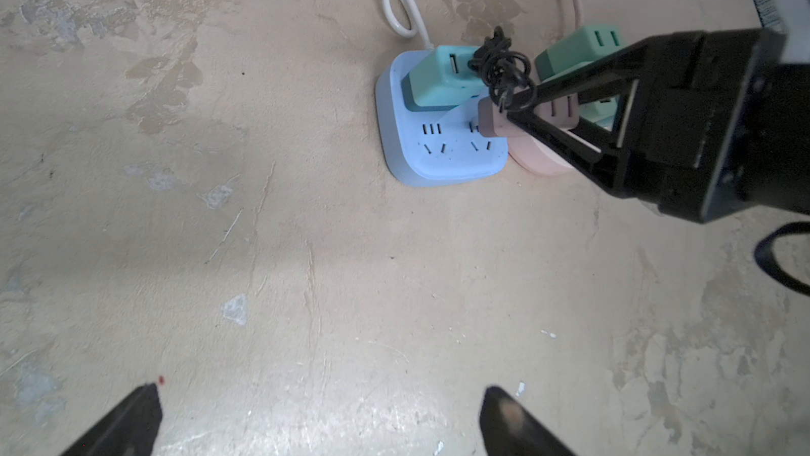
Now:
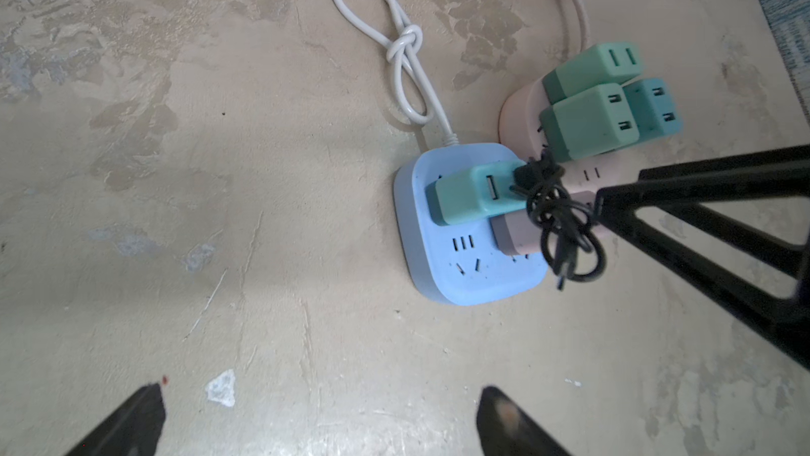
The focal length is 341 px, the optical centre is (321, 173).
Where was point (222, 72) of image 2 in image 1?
[243, 36]
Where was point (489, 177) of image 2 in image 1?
moved
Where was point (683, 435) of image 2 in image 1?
[648, 389]
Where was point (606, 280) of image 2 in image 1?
[585, 247]
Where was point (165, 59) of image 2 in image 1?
[193, 22]
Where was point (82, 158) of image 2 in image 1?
[119, 104]
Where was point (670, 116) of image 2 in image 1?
hidden
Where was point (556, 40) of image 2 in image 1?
[552, 27]
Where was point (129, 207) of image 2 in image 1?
[159, 148]
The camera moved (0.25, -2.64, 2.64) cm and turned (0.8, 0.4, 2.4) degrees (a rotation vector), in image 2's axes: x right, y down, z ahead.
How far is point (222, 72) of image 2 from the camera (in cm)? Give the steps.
In image 1: (243, 36)
Lens distortion: small, but non-square pixels can throw off triangulation
Depth by eye ~ 23.7 cm
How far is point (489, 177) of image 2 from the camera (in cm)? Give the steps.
In image 1: it moved, so can't triangulate
Depth by eye ~ 18.8 cm
